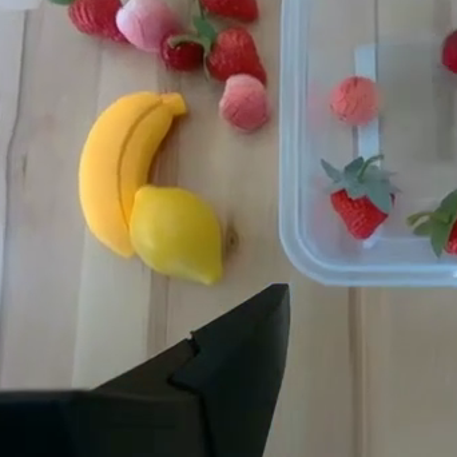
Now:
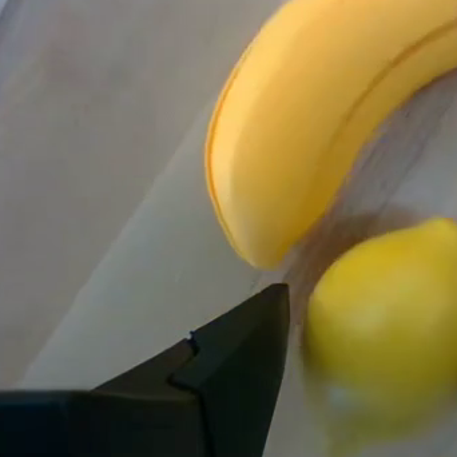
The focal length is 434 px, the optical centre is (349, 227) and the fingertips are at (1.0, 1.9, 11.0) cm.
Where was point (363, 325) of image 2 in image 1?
[148, 243]
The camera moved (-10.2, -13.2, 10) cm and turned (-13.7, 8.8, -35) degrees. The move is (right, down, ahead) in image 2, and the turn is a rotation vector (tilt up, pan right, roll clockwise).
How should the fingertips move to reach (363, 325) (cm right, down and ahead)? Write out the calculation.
Same point in image 1: (148, 243)
Lens distortion: small
Without the rotation = (148, 243) rotated by (13.7, -8.8, 35) degrees = (115, -18)
Disparity in y = -18 - 325 = -343 px
Pixels from centre = -18 - 227 = -245 px
Depth = (focal length · move down - pixels from centre · move ahead) / disparity = (434 · (-13.2) - (-245) · 10) / (-343) = (-5728.8 - (-2450)) / (-343) = -3278.8 / (-343) = 9.6 cm
Right of the camera = (x - centre x) · depth / focal length = (363 - 349) · 9.6 / 434 = 0.3 cm
Down from the camera = (y - centre y) · depth / focal length = (325 - 227) · 9.6 / 434 = 2.2 cm
From the fingertips = (right, down, depth) - fingertips = (0.3, 2.2, 9.6) - (1.0, 1.9, 11.0) = (-0.7, 0.3, -1.4) cm
Is that point where the fingertips would close? yes
